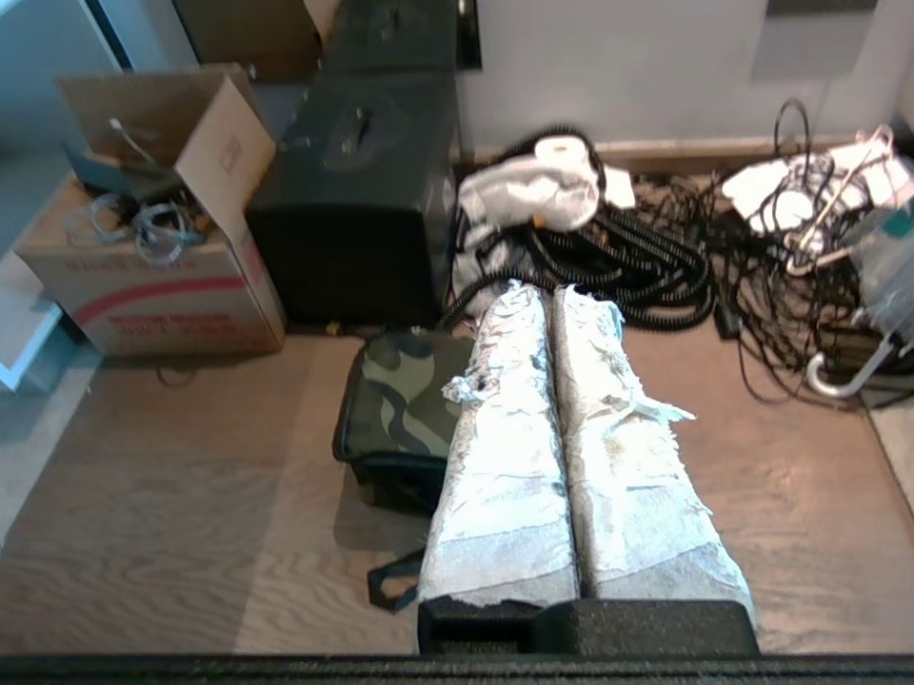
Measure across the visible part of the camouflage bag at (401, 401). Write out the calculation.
Actual span ≈ 23.6 cm
Edges: (377, 505), (418, 334)
Span in the image = √((418 − 377)² + (505 − 334)²) = 176 px
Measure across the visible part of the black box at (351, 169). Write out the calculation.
Actual span ≈ 42.6 cm
Edges: (348, 323), (353, 77)
Span in the image = √((353 − 348)² + (323 − 77)²) = 246 px
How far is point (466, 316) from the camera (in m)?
1.002
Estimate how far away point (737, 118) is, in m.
1.151
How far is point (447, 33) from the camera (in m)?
1.152
